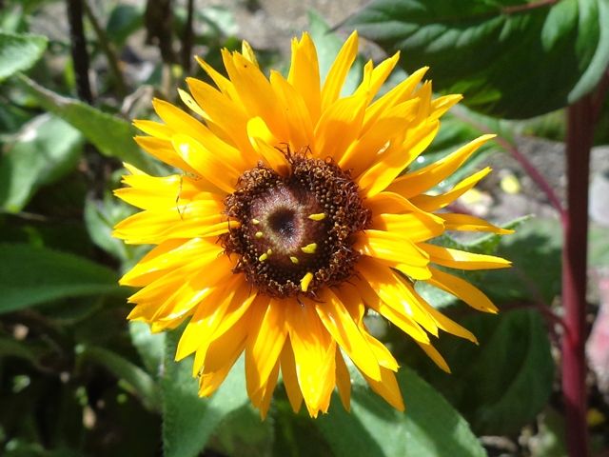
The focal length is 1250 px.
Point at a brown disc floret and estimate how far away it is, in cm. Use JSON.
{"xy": [295, 226], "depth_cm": 34.5}
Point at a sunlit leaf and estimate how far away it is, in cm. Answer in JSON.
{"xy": [94, 126], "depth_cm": 39.4}
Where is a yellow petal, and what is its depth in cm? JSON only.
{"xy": [311, 355], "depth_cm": 32.5}
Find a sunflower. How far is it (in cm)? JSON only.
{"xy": [297, 224], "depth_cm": 34.5}
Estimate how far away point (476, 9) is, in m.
0.352
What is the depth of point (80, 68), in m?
0.460
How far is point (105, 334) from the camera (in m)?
0.459
